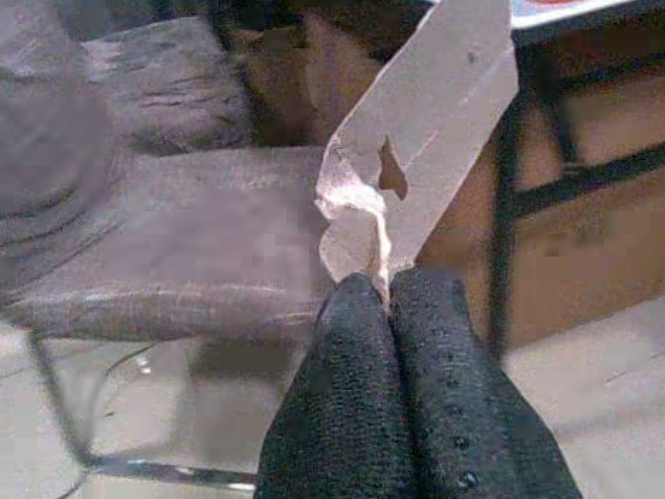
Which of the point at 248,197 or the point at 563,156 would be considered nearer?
the point at 563,156

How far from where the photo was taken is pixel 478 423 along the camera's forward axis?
0.06 m

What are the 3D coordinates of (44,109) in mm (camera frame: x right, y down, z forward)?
(-397, -192, 799)

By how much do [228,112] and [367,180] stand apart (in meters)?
0.97

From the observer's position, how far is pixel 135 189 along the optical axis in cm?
87.6

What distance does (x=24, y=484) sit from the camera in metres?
0.94

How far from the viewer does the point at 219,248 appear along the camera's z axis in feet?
2.37

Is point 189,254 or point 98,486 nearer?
point 189,254

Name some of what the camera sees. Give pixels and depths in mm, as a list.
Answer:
- torn pinkish cardboard strip [426,129]: 131 mm

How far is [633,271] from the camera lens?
3.310 ft

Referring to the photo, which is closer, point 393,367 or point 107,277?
point 393,367

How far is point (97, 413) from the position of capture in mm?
1035

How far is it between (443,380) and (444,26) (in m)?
0.09

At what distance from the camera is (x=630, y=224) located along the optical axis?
925 millimetres

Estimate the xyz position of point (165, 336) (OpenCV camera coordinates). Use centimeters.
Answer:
(-19.5, 10.2, 67.5)

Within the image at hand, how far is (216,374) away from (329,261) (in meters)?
1.00

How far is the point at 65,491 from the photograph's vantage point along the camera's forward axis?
0.92 metres

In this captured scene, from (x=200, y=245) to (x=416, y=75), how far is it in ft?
2.09
